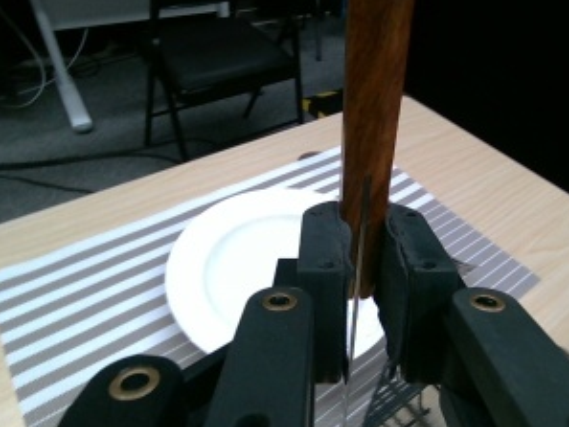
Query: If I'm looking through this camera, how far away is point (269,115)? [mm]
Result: 1779 millimeters
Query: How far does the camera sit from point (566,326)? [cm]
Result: 36.8 centimeters
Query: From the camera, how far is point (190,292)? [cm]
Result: 35.9 centimeters
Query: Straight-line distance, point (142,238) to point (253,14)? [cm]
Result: 244.7 centimeters
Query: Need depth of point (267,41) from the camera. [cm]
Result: 134.3 centimeters
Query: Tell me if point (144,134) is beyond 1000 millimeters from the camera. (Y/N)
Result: Y
